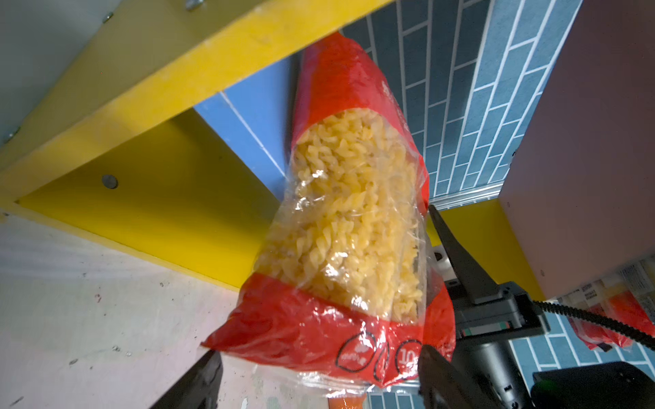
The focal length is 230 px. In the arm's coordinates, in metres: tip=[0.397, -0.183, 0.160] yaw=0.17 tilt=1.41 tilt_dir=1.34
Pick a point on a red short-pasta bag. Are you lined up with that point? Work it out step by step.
Red short-pasta bag: pixel (344, 300)
Going straight down, the gripper lands at: (316, 355)
Offset right in the picture ≈ -0.013 m, ignoring height (the point only appears right of the landing spot because of the viewpoint)
Offset up in the picture ≈ 0.015 m
Picture right, in the arm's axes = (cos(yaw), sin(yaw)) = (cos(0.17), sin(0.17)) = (0.986, 0.169)
Picture up, in the arm's axes = (-sin(yaw), cos(yaw)) = (-0.169, 0.986)
Move = offset right × picture right + offset up × picture up = -0.013 × (0.986, 0.169) + 0.015 × (-0.169, 0.986) = (-0.015, 0.013) m
New position = tip + move = (0.397, -0.183) + (-0.015, 0.013) = (0.382, -0.170) m
Length of the move = √((-0.015)² + 0.013²) = 0.01985 m
Lined up (within 0.02 m)? 0.01985 < 0.02, so yes
